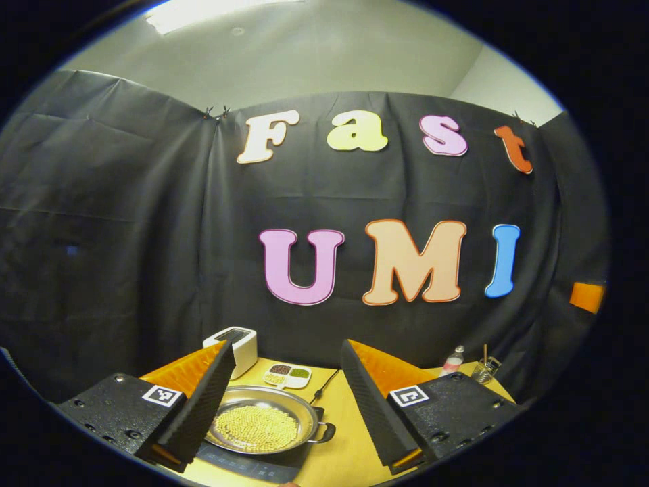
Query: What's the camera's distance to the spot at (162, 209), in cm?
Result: 63.8 cm
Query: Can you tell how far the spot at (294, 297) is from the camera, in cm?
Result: 70.0 cm
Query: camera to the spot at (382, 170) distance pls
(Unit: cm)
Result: 68.6 cm
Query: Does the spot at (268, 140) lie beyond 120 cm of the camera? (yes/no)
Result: no
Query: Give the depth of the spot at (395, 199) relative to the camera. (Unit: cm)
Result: 66.6 cm
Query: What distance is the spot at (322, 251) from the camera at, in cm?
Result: 69.5 cm
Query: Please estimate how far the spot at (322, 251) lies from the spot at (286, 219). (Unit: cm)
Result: 18.2 cm
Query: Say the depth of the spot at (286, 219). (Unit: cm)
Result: 74.2 cm
